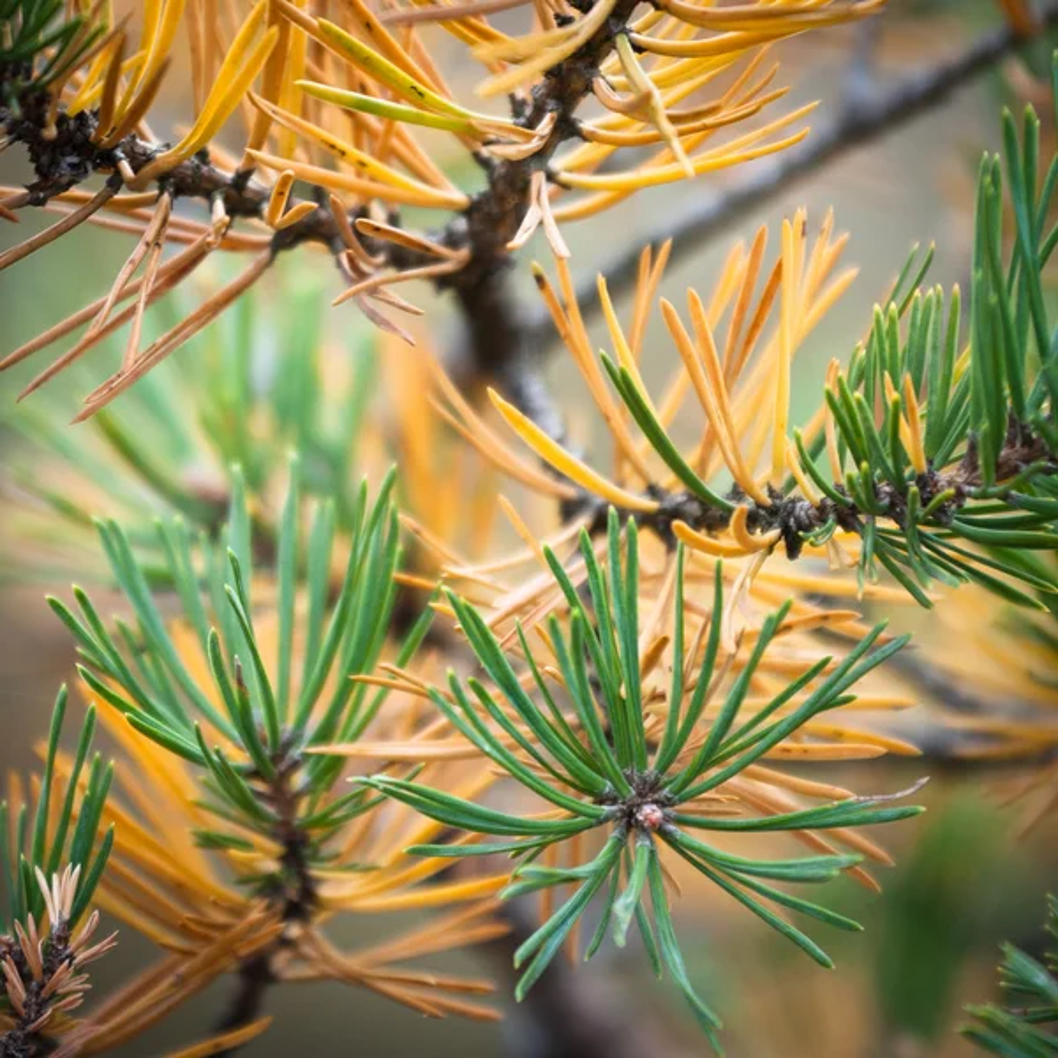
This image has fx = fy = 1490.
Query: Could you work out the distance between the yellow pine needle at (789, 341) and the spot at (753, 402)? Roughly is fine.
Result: around 4 cm
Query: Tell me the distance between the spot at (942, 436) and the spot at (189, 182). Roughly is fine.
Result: around 11 cm
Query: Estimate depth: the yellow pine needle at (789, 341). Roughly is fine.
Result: around 21 cm
